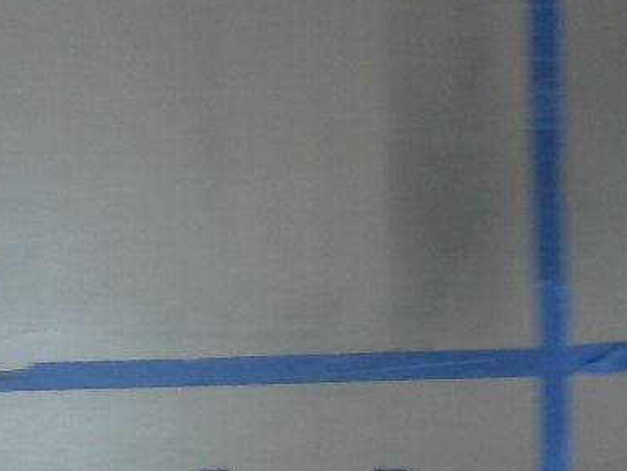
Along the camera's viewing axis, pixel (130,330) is 9.8 inches out.
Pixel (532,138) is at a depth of 9.7 inches.
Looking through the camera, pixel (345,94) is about 9.5 inches away.
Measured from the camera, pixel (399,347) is 10.0 inches away.
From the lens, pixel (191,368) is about 10.0 inches away.
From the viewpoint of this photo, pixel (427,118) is 9.6 inches away.
